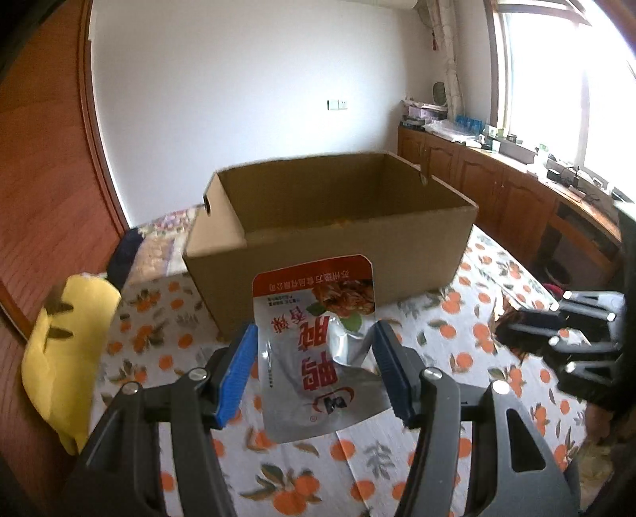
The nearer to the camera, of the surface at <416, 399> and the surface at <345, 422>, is the surface at <416, 399>.
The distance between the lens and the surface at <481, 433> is 5.1 cm.
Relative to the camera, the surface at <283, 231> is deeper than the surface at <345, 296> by 31.0 cm.
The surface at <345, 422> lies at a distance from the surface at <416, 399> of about 4.4 cm.
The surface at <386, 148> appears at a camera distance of 199.2 cm.
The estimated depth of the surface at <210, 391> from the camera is 6.8 cm.
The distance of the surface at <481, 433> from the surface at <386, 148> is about 230.6 cm.
